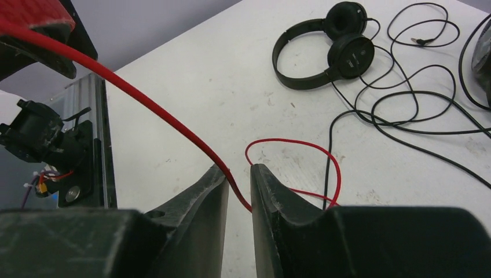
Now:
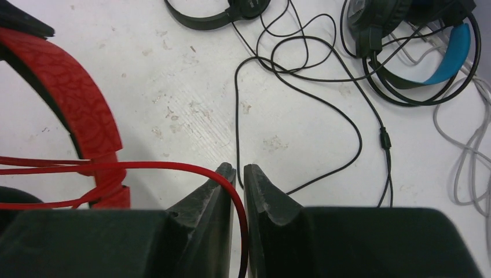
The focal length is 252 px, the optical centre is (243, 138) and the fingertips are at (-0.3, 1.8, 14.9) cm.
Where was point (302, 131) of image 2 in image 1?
[410, 189]
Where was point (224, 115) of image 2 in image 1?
[314, 163]
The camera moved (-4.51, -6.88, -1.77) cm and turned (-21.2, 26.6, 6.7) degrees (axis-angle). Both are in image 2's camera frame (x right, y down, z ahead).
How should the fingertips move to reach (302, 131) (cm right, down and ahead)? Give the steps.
Same point in image 1: (410, 189)
Lens distortion: small
Corrected for the turn = (410, 189) rotated by (21.2, -26.6, -6.7) degrees = (272, 82)
Disparity in y = 82 - 131 = -49 px
Pixels from centre = 82 - 138 = -56 px
Depth = (focal length × move down - pixels from centre × move ahead) / disparity = (252 × (-6.88) - (-56) × (-1.77)) / (-49) = (-1733.76 - 99.12) / (-49) = -1832.88 / (-49) = 37.4 cm
Right of the camera = (x - centre x) × depth / focal length = (302 - 243) × 37.4 / 252 = 8.8 cm
Down from the camera = (y - centre y) × depth / focal length = (131 - 138) × 37.4 / 252 = -1.0 cm
From the fingertips = (right, down, depth) - fingertips = (8.8, -1.0, 37.4) - (-0.3, 1.8, 14.9) = (9.1, -2.8, 22.5) cm
Would the fingertips close on that exact spot? no
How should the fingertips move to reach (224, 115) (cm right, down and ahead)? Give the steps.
Same point in image 1: (314, 163)
Lens distortion: small
Corrected for the turn = (314, 163) rotated by (21.2, -26.6, -6.7) degrees = (191, 65)
Disparity in y = 65 - 115 = -50 px
Pixels from centre = 65 - 138 = -73 px
Depth = (focal length × move down - pixels from centre × move ahead) / disparity = (252 × (-6.88) - (-73) × (-1.77)) / (-50) = (-1733.76 - 129.21) / (-50) = -1862.97 / (-50) = 37.3 cm
Right of the camera = (x - centre x) × depth / focal length = (224 - 243) × 37.3 / 252 = -2.8 cm
Down from the camera = (y - centre y) × depth / focal length = (115 - 138) × 37.3 / 252 = -3.4 cm
From the fingertips = (right, down, depth) - fingertips = (-2.8, -3.4, 37.3) - (-0.3, 1.8, 14.9) = (-2.5, -5.2, 22.4) cm
Would the fingertips close on that exact spot? no
